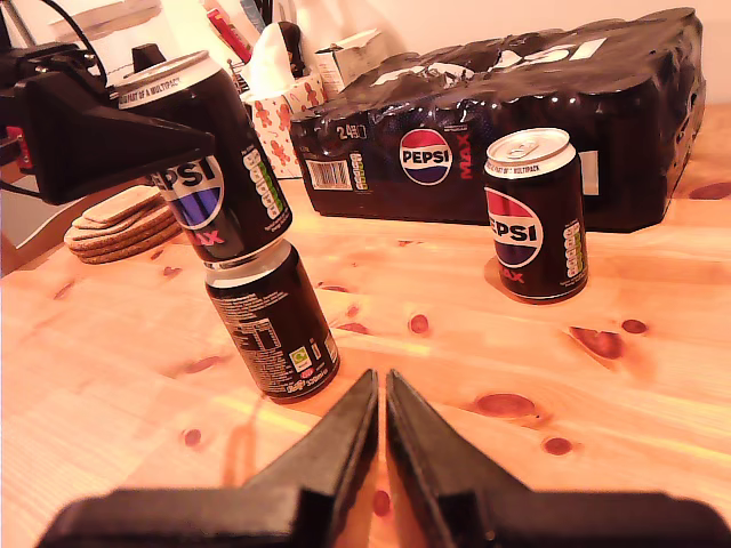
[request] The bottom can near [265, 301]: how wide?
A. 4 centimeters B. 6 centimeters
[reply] B
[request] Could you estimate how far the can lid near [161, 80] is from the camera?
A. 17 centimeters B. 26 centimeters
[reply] B
